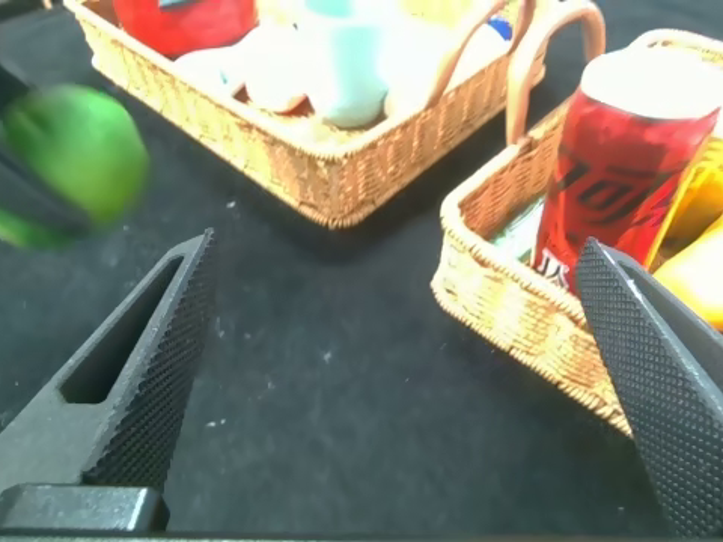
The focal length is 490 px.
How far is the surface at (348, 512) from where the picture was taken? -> 23.7 centimetres
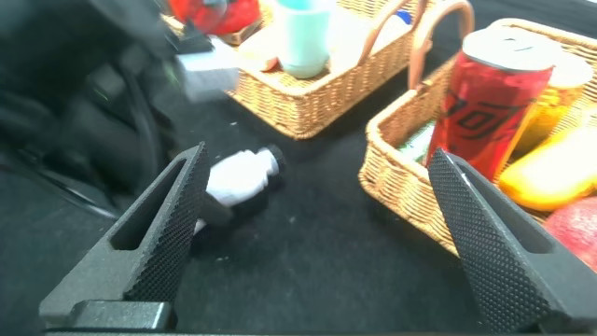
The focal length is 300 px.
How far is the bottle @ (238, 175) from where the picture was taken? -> 28.6 centimetres
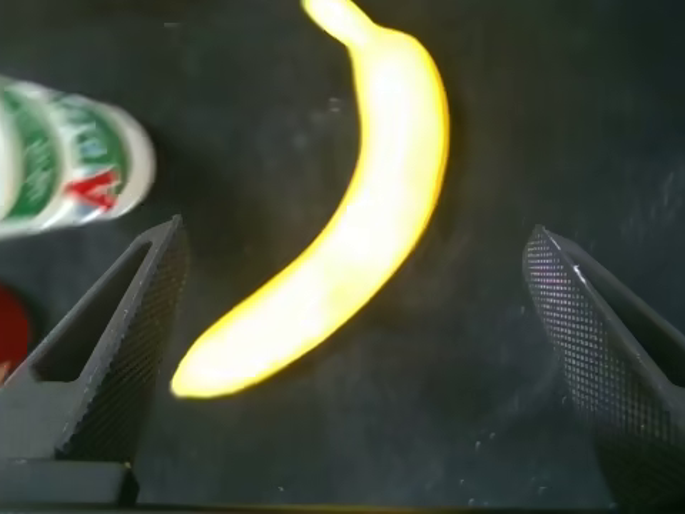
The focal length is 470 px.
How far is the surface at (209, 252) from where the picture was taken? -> 21.5 centimetres
